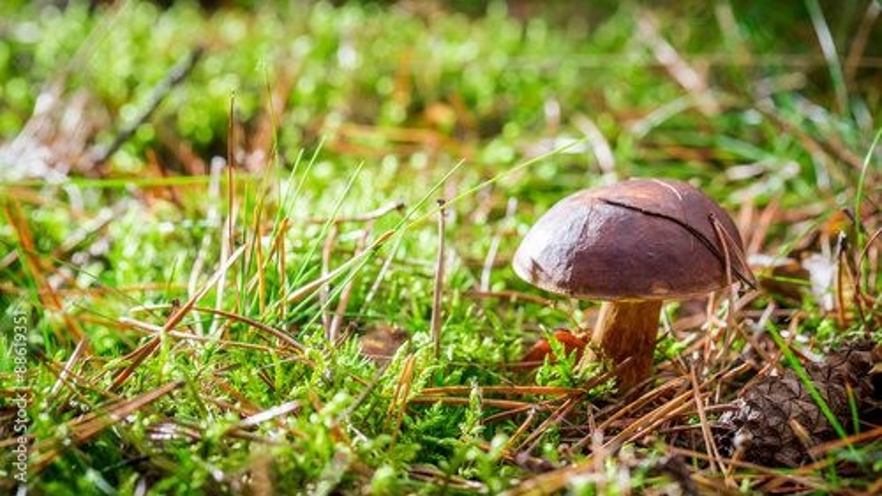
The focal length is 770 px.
Camera distance of the small stick at (438,283)? Answer in a sentence.
Answer:
The image puts the small stick at (438,283) at a depth of 26 cm.
depth check: the spot at (145,233) vs the thin dry stalk at (205,338), which is farther
Answer in a sentence.
Answer:
In this photo, of the spot at (145,233) and the thin dry stalk at (205,338), the more distant one is the spot at (145,233).
distance camera the mushroom at (632,260)
Answer in a sentence.
Answer:
The estimated depth of the mushroom at (632,260) from the camera is 22 cm.
Quick one: depth of the spot at (336,369)? Answer in a sentence.
Answer:
The depth at the spot at (336,369) is 23 cm.
how far away is the spot at (706,256) from the camera in this shot
Answer in a sentence.
Answer:
The distance between the camera and the spot at (706,256) comes out to 23 cm.
Estimate depth: the spot at (131,263). Answer in a sentence.
Answer:
The camera sees the spot at (131,263) at a depth of 32 cm.
Measure the mushroom at (632,260) to the thin dry stalk at (205,338), straight line. Reply in plain English.
Answer:
Straight-line distance, the mushroom at (632,260) to the thin dry stalk at (205,338): 13 cm.
